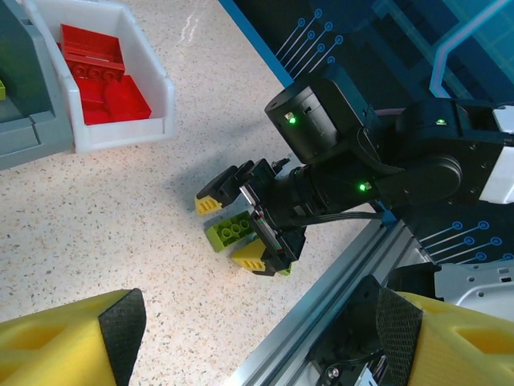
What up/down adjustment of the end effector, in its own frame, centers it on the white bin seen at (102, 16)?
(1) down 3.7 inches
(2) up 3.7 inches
2
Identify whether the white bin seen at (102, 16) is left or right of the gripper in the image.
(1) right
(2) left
2
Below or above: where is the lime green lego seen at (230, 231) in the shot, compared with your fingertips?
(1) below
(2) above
2
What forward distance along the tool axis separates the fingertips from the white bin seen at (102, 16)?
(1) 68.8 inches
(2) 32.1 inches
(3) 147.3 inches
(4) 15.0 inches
4
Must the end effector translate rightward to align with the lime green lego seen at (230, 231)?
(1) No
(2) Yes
1
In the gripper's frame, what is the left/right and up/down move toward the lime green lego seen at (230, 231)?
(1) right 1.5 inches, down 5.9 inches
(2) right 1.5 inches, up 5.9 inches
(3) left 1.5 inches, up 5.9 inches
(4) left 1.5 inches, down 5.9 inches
4
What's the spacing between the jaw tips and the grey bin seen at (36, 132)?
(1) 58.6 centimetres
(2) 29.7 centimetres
2
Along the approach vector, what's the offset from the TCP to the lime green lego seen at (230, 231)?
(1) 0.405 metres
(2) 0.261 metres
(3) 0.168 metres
2
